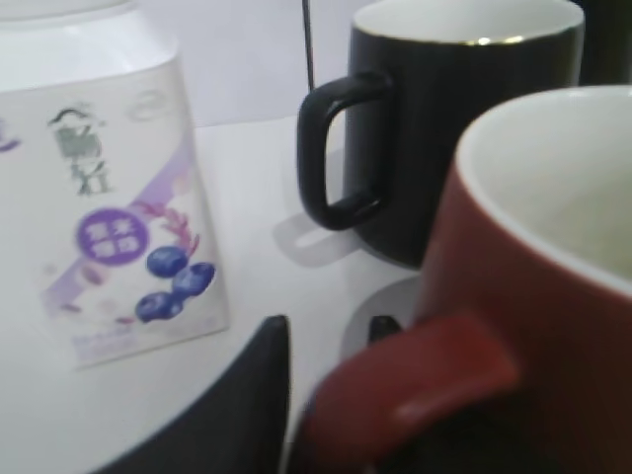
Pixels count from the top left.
Query: Tell me how far it is between the handle at x=415, y=389 and the black mug at x=434, y=118. Reply in plain English.
Result: It's about 10.9 cm.
Query: Distance to the point at x=501, y=30 exceeds distance to the handle at x=415, y=389 by how much? Reply in plain English.
Result: The gap is 13.0 cm.
Query: How far does the camera sit from the black mug at x=434, y=118? Reply in plain English.
Result: About 15.9 cm.
Query: Out of the point at x=148, y=87 and the point at x=114, y=354, which one is the farther away? Reply in plain English.
Result: It would be the point at x=114, y=354.
Query: What's the camera's distance to the point at x=490, y=45? Reply in plain English.
Result: It's 14.6 cm away.
Query: Tell me the distance from the camera to the point at x=317, y=170. Reply in plain English.
Result: Roughly 16.3 cm.
